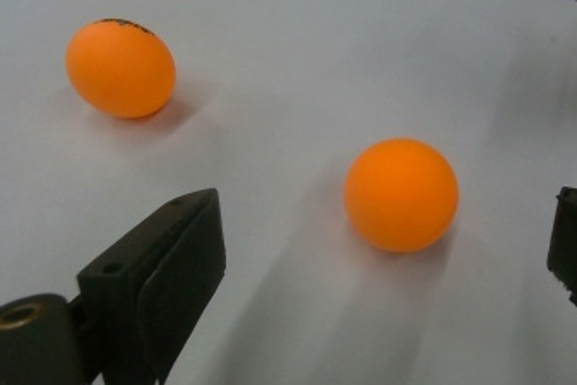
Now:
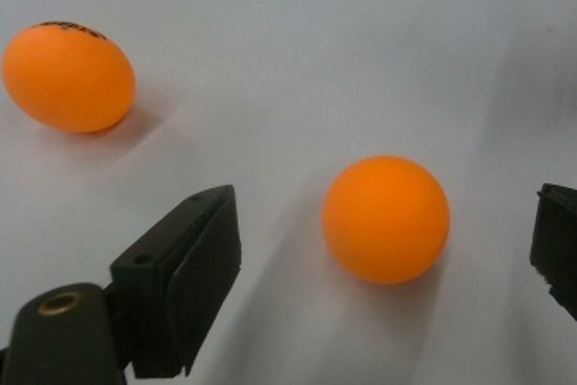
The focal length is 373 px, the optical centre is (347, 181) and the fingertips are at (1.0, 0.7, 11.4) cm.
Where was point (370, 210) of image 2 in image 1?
[388, 183]
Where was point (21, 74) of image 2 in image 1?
[81, 64]
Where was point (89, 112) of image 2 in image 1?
[137, 98]
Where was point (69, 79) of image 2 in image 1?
[122, 69]
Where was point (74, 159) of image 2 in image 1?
[119, 142]
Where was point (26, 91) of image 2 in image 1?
[84, 79]
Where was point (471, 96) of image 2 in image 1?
[479, 96]
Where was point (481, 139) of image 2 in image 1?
[488, 135]
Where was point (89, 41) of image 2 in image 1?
[140, 37]
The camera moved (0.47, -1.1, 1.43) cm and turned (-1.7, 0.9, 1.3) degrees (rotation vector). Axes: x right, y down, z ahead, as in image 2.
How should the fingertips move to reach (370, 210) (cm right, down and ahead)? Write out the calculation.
Same point in image 1: (388, 183)
Lens distortion: small
Corrected for the turn = (388, 183) rotated by (1.7, -0.9, -1.3) degrees = (382, 171)
Disparity in y = 171 - 210 = -39 px
Pixels from centre = 171 - 181 = -10 px
Depth = (focal length * move down - pixels from centre * move ahead) / disparity = (373 * (-1.1) - (-10) * 1.43) / (-39) = (-410.3 - (-14.3)) / (-39) = -396 / (-39) = 10.2 cm
Right of the camera = (x - centre x) * depth / focal length = (370 - 347) * 10.2 / 373 = 0.6 cm
Down from the camera = (y - centre y) * depth / focal length = (210 - 181) * 10.2 / 373 = 0.8 cm
From the fingertips = (right, down, depth) - fingertips = (0.6, 0.8, 10.2) - (1.0, 0.7, 11.4) = (-0.4, 0.1, -1.2) cm
Is that point where the fingertips would close? yes
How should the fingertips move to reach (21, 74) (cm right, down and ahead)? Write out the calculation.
Same point in image 1: (81, 64)
Lens distortion: small
Corrected for the turn = (81, 64) rotated by (1.7, -0.9, -1.3) degrees = (67, 57)
Disparity in x = 67 - 21 = 46 px
Pixels from centre = 67 - 347 = -280 px
Depth = (focal length * move right - pixels from centre * move ahead) / disparity = (373 * 0.47 - (-280) * 1.43) / 46 = (175.31 - (-400.4)) / 46 = 575.71 / 46 = 12.5 cm
Right of the camera: about -11.1 cm
Down from the camera: about -3.6 cm
From the fingertips = (right, down, depth) - fingertips = (-11.1, -3.6, 12.5) - (1.0, 0.7, 11.4) = (-12.1, -4.3, 1.1) cm
Is that point where the fingertips would close? no
